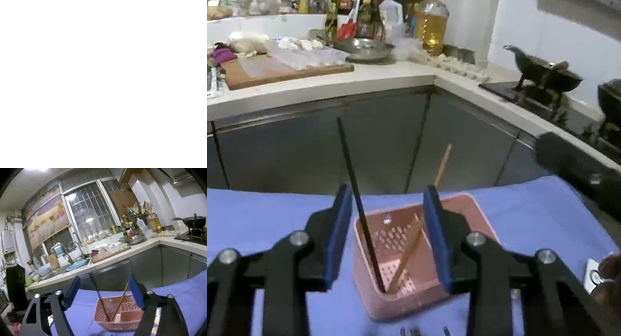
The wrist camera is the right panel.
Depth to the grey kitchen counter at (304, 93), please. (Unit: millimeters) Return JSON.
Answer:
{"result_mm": 535}
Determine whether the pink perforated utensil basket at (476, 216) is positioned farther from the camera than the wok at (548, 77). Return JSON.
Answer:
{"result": false}
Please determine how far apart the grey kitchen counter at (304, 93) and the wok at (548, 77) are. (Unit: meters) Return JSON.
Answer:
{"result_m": 0.786}
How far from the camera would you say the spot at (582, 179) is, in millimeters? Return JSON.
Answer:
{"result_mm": 97}
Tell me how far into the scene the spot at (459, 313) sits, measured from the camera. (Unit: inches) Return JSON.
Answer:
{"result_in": 11.7}
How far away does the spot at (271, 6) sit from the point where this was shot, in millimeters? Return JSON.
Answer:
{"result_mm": 712}
